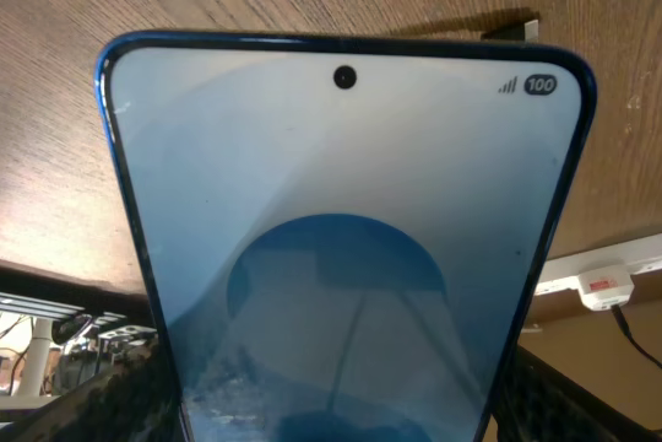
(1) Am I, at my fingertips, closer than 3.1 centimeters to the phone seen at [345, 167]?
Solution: No.
